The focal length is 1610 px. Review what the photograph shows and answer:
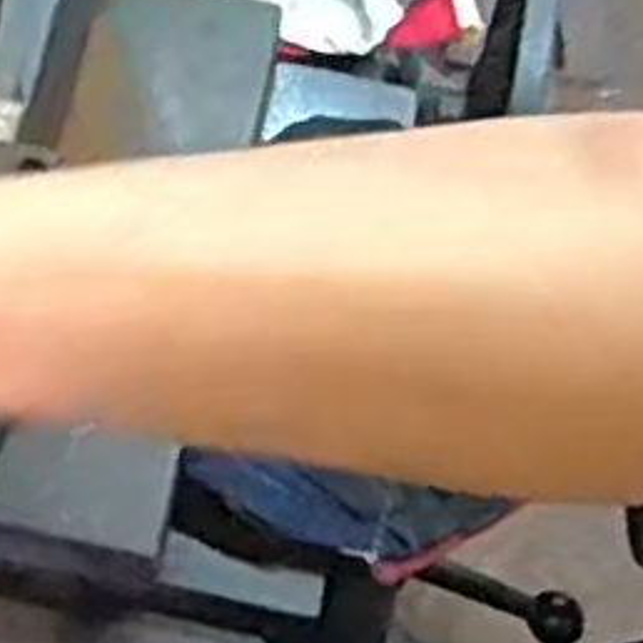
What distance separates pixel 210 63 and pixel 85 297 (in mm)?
335

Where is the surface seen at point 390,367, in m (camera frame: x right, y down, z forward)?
(0.012, 0.008, 0.274)

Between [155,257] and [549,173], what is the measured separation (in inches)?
3.10

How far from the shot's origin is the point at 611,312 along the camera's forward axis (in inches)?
11.43

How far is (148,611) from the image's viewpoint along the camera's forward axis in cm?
56.6

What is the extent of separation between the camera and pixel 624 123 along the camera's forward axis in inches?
12.22

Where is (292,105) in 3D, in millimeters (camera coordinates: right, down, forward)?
(-11, -84, 624)

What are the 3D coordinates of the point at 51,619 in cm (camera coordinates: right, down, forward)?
(-9.2, 10.1, 55.2)

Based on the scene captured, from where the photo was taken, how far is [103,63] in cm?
56.1

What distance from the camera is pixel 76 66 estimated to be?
553mm

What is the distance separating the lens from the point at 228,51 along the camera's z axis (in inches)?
22.90

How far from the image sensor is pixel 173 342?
0.851 feet

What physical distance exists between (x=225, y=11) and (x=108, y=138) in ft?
0.241

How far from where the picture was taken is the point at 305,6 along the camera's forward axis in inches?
25.41

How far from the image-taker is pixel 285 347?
26.6cm
